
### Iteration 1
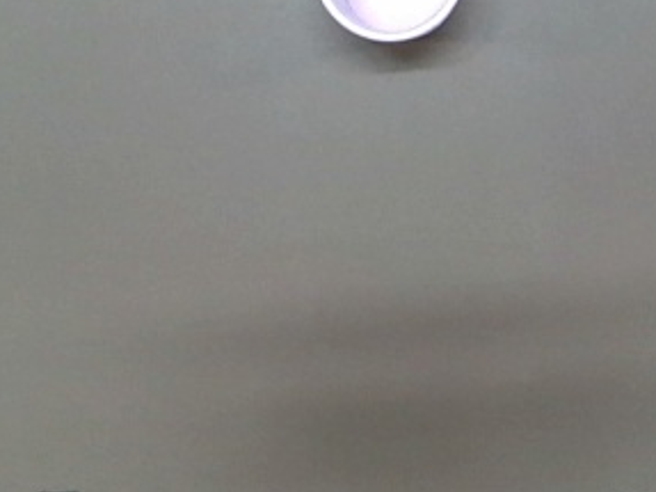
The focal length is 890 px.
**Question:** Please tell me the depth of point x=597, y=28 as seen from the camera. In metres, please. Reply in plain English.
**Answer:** Close to 0.579 metres.

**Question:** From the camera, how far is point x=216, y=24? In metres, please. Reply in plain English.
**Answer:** About 0.612 metres.

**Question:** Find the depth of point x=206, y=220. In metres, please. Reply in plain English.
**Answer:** Close to 0.644 metres.


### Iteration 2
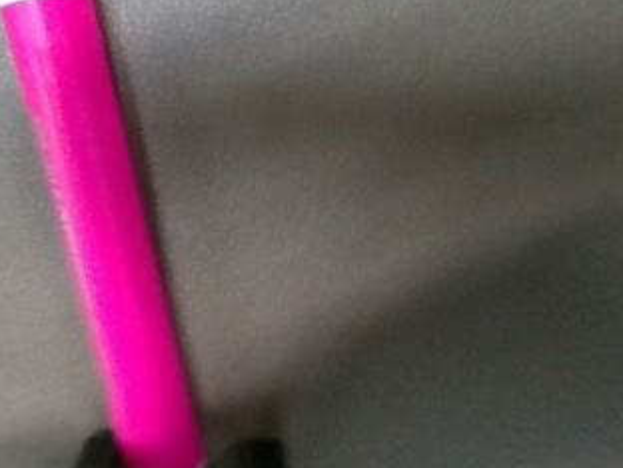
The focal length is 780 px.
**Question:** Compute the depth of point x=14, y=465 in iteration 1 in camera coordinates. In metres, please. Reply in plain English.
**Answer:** Somewhere near 0.705 metres.


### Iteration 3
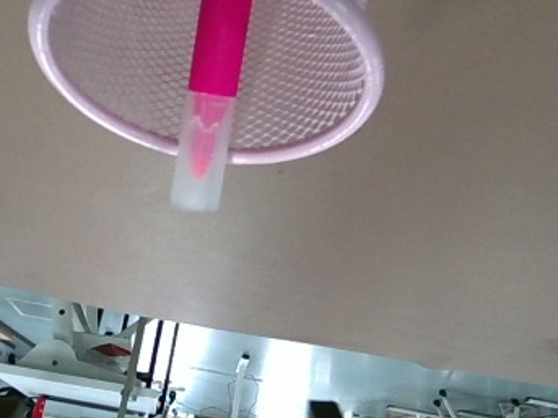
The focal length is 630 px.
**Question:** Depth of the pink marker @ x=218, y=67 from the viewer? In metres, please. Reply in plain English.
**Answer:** Around 0.172 metres.

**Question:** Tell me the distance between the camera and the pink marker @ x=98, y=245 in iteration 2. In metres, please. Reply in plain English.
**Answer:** It's roughly 0.129 metres from the lens.

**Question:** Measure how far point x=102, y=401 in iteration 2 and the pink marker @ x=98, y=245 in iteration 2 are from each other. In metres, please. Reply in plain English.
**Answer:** About 0.037 metres, straight-line.

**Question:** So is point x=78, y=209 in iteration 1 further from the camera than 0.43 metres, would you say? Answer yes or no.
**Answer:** yes

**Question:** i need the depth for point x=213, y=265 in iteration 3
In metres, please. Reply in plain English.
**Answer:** It's 0.602 metres away.

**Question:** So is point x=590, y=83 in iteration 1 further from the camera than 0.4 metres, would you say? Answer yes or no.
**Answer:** yes

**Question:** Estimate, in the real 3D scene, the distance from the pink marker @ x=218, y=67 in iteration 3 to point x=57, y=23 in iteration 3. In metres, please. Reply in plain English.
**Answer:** It comes to 0.045 metres.

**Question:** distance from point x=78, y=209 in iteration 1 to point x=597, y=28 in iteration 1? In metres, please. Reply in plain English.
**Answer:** roughly 0.388 metres

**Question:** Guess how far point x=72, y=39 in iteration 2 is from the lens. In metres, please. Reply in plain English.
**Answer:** It's 0.120 metres away.

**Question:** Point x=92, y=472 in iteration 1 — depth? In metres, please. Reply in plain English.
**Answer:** Around 0.698 metres.

